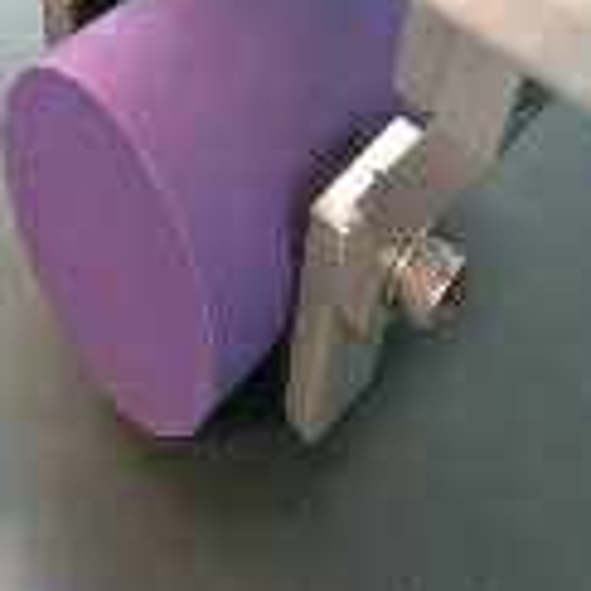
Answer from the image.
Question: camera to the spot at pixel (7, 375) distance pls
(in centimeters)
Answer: ~14.6 cm

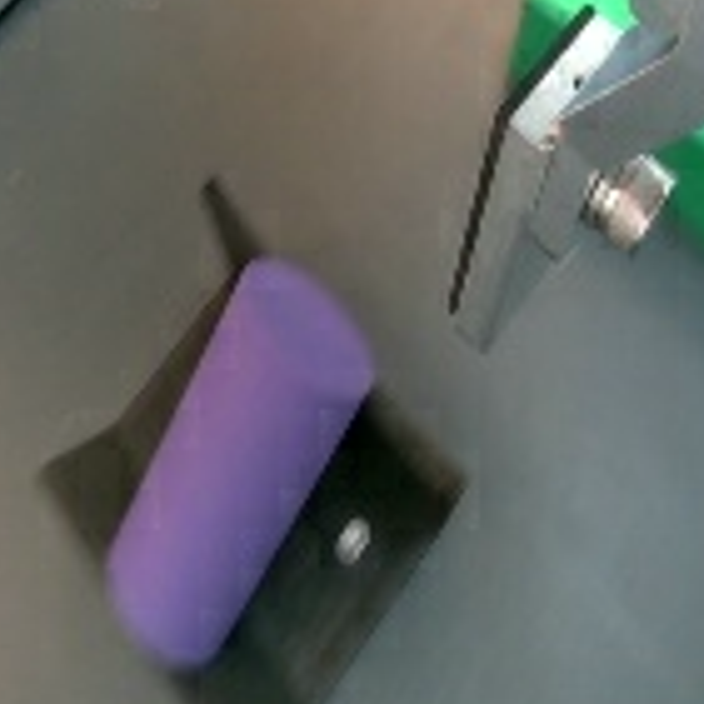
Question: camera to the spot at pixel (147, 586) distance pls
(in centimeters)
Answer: ~26.4 cm

